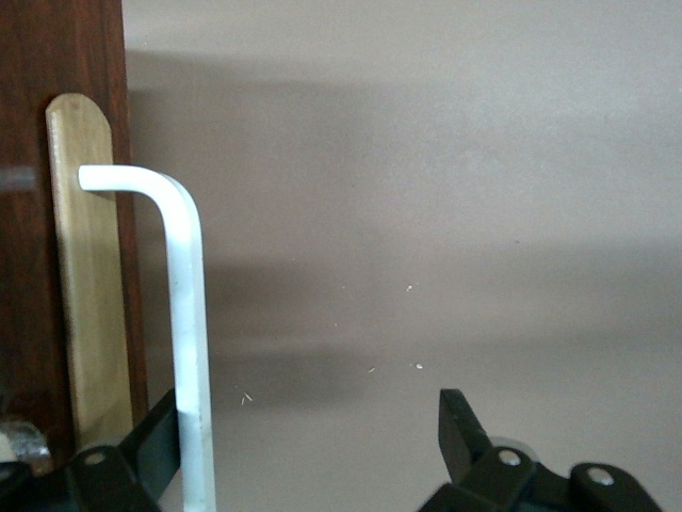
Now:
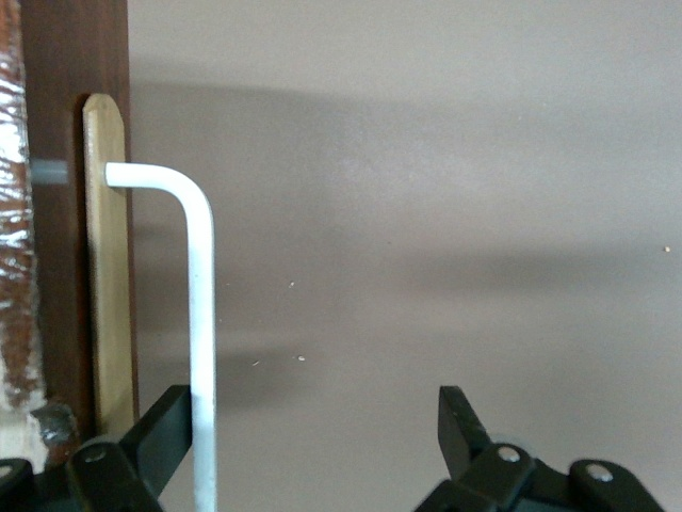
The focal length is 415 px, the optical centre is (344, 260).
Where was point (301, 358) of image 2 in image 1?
[420, 362]
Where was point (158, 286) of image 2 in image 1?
[276, 286]
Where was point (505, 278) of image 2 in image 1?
[659, 276]
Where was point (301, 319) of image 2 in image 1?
[420, 321]
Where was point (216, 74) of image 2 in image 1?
[332, 65]
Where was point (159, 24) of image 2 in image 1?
[275, 19]
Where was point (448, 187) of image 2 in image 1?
[588, 172]
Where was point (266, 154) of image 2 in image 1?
[384, 145]
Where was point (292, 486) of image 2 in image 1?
[410, 496]
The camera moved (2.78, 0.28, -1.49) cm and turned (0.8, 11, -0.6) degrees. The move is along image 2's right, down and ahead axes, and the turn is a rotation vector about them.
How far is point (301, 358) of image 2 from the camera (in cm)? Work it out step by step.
Match in image 1: (420, 362)
Lens distortion: small
Corrected for the turn = (420, 362) rotated by (-0.8, -11, 0.6) degrees = (339, 367)
Parallax in x = 339 − 301 = 38 px
Pixels from centre = 339 − 344 = -5 px
Depth = (focal length × move right − pixels from centre × move ahead) / parallax = (415 × 2.78 − (-5) × (-1.49)) / 38 = (1153.7 − 7.45) / 38 = 1146.25 / 38 = 30.2 cm
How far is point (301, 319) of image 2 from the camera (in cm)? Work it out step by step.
Match in image 1: (420, 321)
Lens distortion: small
Corrected for the turn = (420, 321) rotated by (-0.8, -11, 0.6) degrees = (339, 326)
Parallax in x = 339 − 301 = 38 px
Pixels from centre = 339 − 344 = -5 px
Depth = (focal length × move right − pixels from centre × move ahead) / parallax = (415 × 2.78 − (-5) × (-1.49)) / 38 = (1153.7 − 7.45) / 38 = 1146.25 / 38 = 30.2 cm
